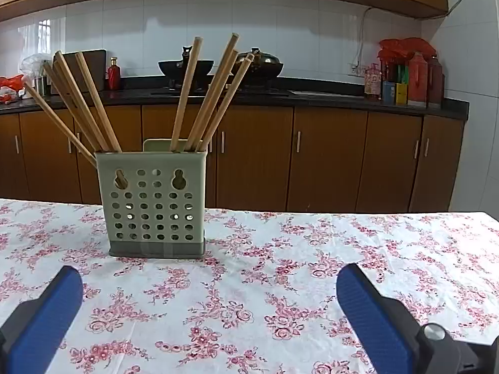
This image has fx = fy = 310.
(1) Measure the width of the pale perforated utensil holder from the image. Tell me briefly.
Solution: Just about 5.0in.
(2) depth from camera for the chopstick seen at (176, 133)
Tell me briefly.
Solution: Depth: 13.2in.
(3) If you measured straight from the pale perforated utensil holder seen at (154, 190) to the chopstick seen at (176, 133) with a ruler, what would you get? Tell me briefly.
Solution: Around 2.9in, point to point.
